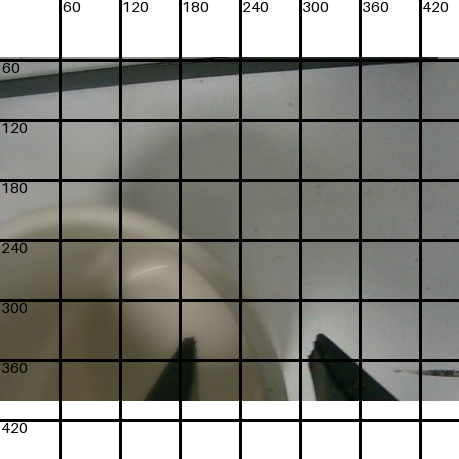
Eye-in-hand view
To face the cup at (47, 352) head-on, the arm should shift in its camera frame down.
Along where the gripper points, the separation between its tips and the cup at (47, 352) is 3.9 cm.
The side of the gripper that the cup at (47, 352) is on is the left.
